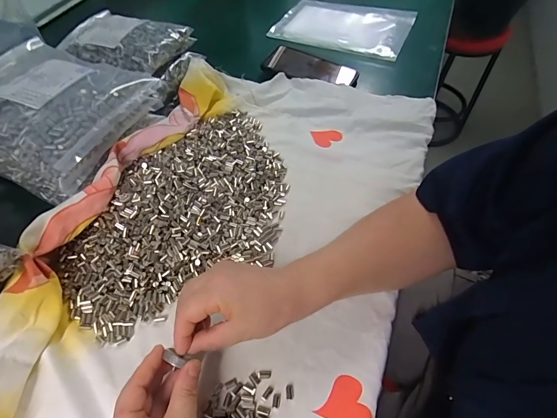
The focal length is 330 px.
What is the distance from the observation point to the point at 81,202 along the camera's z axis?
0.362m

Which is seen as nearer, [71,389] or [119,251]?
[71,389]

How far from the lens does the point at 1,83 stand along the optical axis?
15.26 inches

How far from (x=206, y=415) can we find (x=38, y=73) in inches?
17.47

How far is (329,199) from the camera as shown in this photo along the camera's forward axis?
44.0cm

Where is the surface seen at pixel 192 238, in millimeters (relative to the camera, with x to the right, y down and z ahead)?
(-100, 35, 375)

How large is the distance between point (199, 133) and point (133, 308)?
268 millimetres

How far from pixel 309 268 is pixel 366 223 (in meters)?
0.091

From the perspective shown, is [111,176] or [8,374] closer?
[8,374]

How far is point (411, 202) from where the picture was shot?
355 mm

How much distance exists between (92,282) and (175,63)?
0.367 metres

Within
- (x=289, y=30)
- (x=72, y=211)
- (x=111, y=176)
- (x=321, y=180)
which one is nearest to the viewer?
(x=72, y=211)

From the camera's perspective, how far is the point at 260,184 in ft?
1.432

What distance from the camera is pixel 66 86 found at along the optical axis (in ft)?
1.283

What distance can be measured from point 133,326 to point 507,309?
32.7 centimetres

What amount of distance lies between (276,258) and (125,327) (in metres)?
0.176

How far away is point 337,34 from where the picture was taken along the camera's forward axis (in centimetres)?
69.9

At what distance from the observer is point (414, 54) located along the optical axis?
2.220ft

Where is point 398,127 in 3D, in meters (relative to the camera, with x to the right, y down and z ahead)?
(0.178, -0.121, 0.526)

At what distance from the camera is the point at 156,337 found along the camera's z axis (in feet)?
1.040

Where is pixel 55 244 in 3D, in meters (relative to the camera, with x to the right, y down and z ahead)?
(-0.243, 0.039, 0.340)

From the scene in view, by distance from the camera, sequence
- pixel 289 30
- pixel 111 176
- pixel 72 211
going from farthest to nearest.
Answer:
1. pixel 289 30
2. pixel 111 176
3. pixel 72 211

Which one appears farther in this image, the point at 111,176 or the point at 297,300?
the point at 111,176
